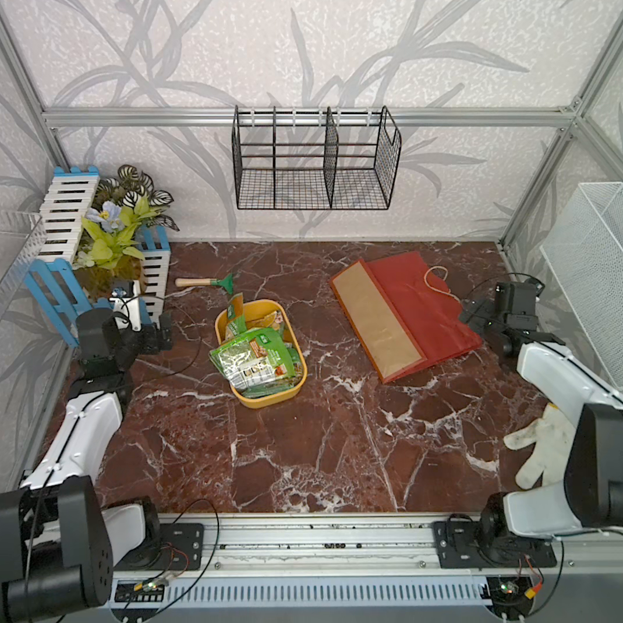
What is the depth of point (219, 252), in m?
1.212
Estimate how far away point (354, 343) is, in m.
1.026
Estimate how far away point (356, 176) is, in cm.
112.0
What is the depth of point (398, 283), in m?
1.078
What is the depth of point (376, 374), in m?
0.971
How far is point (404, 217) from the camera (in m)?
1.233
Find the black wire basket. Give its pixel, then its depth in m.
(281, 159), 1.078 m
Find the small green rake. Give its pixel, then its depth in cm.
(228, 283), 116.1 cm
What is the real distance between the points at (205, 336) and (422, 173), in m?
0.693
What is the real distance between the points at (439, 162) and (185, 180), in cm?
65.5
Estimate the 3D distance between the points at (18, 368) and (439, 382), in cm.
91.7
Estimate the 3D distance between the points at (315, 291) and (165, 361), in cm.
41.2
